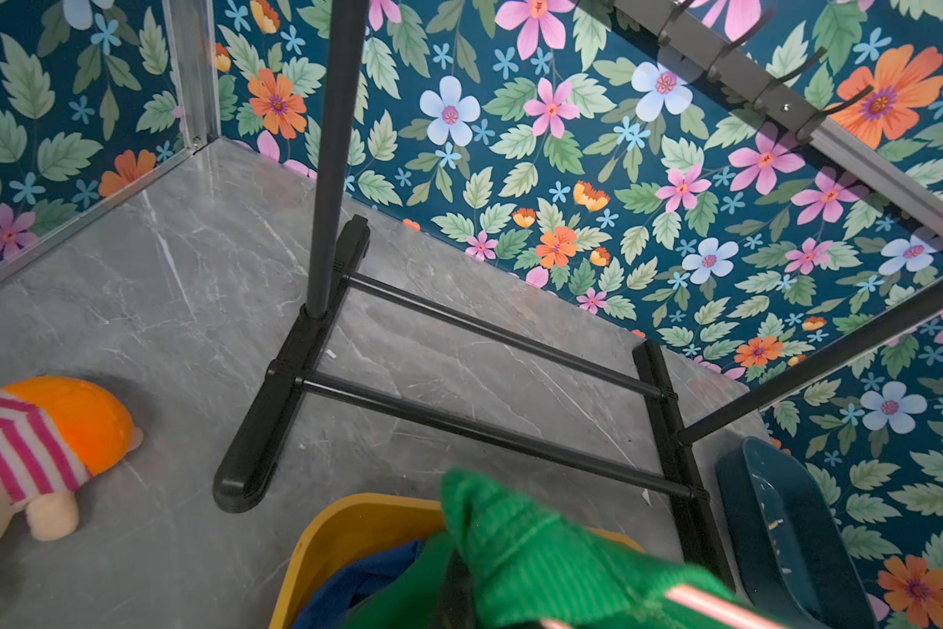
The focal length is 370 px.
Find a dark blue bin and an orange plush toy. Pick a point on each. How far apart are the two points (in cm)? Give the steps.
Dark blue bin: pixel (795, 566), depth ~ 57.2 cm
Orange plush toy: pixel (55, 431), depth ~ 25.7 cm
Gap in the image plane ~ 81.7 cm
Depth gap = 57.2 - 25.7 = 31.5 cm
Total distance = sqrt(gap in the image plane**2 + depth gap**2) = sqrt(81.7**2 + 31.5**2) = 87.6 cm
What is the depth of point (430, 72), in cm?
51.6
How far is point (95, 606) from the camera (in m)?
0.260
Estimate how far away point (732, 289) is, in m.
0.700
